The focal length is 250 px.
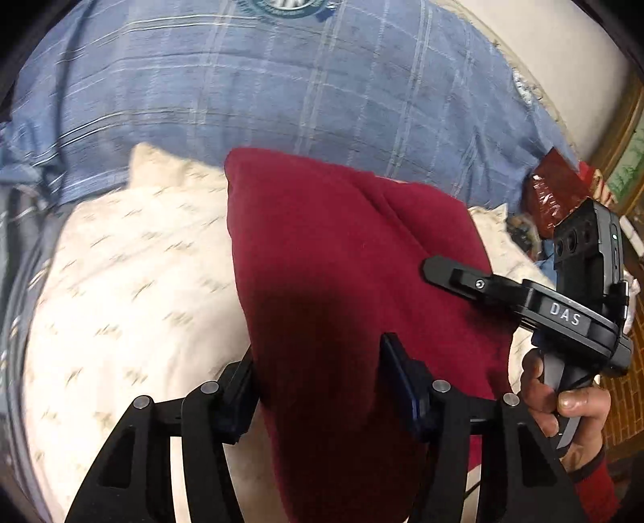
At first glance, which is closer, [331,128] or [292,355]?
[292,355]

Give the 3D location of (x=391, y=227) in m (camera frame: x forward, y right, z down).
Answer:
(0.158, 0.044, -0.031)

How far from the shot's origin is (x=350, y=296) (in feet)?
0.37

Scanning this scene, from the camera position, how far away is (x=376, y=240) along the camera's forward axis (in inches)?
5.70

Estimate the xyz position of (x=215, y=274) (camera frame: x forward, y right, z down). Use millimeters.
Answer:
(190, -89, 0)

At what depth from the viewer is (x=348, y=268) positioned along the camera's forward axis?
0.401ft

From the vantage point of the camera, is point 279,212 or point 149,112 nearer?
point 279,212

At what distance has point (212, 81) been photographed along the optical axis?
0.21 meters

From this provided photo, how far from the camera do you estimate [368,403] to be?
0.300ft

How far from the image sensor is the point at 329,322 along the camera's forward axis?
4.12 inches

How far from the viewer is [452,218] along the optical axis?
0.17 metres

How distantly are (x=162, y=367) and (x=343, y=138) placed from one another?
33.4cm

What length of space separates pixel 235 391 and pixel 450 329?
12.0cm

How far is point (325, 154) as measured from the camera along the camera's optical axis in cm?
31.5

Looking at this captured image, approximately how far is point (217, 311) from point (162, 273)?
2.47 inches

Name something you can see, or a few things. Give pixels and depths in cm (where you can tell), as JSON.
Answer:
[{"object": "red foil packet", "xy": [560, 193]}, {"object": "large blue plaid pillow", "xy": [282, 89], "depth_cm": 24.9}, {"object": "dark red cloth", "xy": [342, 258], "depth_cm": 12.4}, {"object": "cream leaf-print pillow", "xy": [133, 282], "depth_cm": 16.0}]

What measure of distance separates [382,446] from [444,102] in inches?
17.85

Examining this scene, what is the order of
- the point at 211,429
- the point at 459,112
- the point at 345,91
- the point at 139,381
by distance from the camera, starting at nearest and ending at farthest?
1. the point at 211,429
2. the point at 139,381
3. the point at 345,91
4. the point at 459,112
